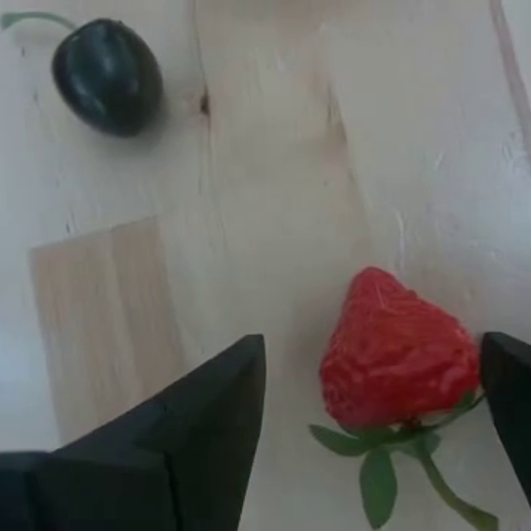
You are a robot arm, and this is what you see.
If the red strawberry @ (398,370) and the thin green stem @ (9,22) were slid sideways until both sat on one line of sight from the camera, which would be hidden behind the other, the red strawberry @ (398,370) or the thin green stem @ (9,22)?
the thin green stem

To come at the thin green stem @ (9,22) from its side facing away from the gripper, should you approach it from its left or right, in the camera's view?
left

In a depth visualization where nearer surfaces are drawn brighter, which would appear brighter, the thin green stem @ (9,22) or the red strawberry @ (398,370)?
the red strawberry

If air were blown at the thin green stem @ (9,22) from the outside inward toward the photo's middle, which way would the thin green stem @ (9,22) be pushed, right or left?
right

Scanning this photo from bottom to top, which of the red strawberry @ (398,370) or the thin green stem @ (9,22) do you reach last?
the thin green stem

